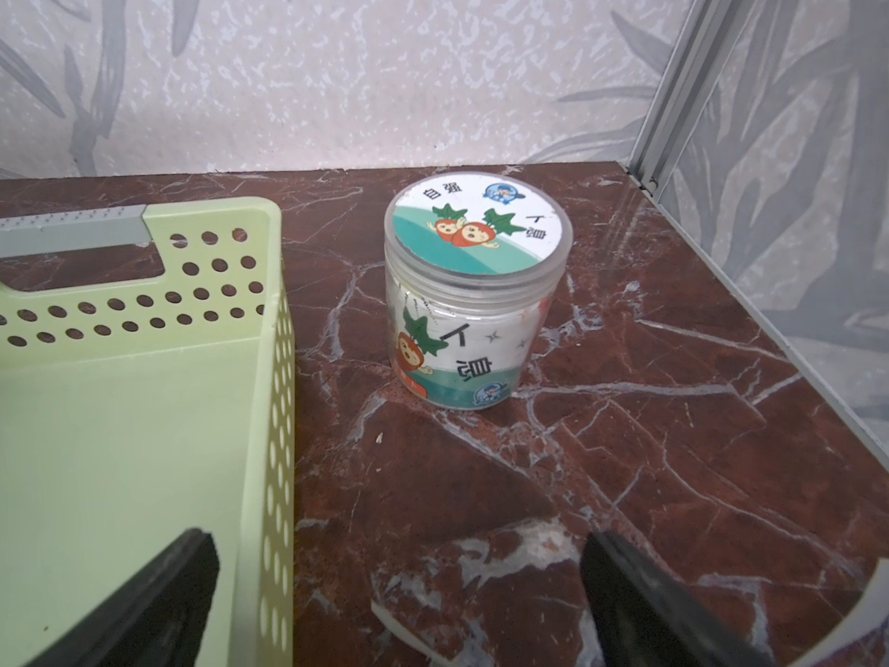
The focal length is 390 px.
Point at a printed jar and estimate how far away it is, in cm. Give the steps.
Pixel: (477, 235)
Edges: (387, 290), (553, 290)
Apparent size = 553 - 387 = 166 px
Real size: about 7.3 cm
Depth = focal length * real size / apparent size = 390 * 7.3 / 166 = 17.2 cm
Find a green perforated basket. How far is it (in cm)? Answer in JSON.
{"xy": [74, 423], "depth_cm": 20.4}
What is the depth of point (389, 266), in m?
0.178
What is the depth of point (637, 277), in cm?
28.3
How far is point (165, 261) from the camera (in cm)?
19.8
